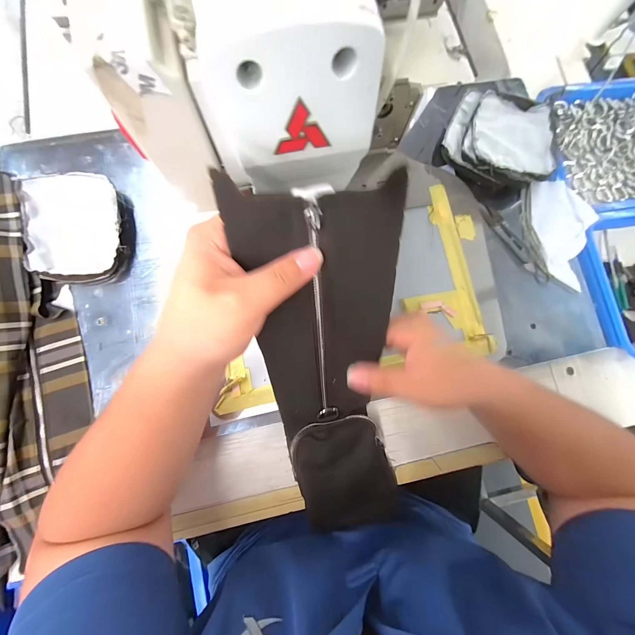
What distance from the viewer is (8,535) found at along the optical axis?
30.9 centimetres

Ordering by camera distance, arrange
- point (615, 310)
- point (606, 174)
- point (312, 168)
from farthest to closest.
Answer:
point (606, 174)
point (615, 310)
point (312, 168)

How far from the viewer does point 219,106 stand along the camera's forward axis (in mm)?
154

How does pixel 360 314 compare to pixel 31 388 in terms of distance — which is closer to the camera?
pixel 360 314

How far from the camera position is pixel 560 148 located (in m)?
0.438

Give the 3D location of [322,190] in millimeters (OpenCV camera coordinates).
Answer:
(3, -78, 164)

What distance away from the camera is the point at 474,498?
0.460 metres

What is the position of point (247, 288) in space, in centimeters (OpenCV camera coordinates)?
(-4.3, -1.8, 16.6)

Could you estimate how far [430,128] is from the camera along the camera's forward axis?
421mm

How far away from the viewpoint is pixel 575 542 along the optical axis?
0.839ft

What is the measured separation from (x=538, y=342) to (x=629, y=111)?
1.442 ft

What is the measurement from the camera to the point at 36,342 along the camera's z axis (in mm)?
340

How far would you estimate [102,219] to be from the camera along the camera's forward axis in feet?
1.135

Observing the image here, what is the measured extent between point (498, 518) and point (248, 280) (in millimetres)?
1096

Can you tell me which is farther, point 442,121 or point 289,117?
point 442,121

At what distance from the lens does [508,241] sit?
0.395 m

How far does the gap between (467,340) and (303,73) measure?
1.130 ft

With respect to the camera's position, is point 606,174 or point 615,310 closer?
point 615,310

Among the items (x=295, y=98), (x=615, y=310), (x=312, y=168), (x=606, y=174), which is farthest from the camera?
(x=606, y=174)

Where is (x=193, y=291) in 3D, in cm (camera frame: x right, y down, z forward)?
(-7.6, -1.6, 16.5)

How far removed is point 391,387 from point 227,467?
0.253 meters

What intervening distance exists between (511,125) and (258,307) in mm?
485

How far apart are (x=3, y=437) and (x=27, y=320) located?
13.7 centimetres
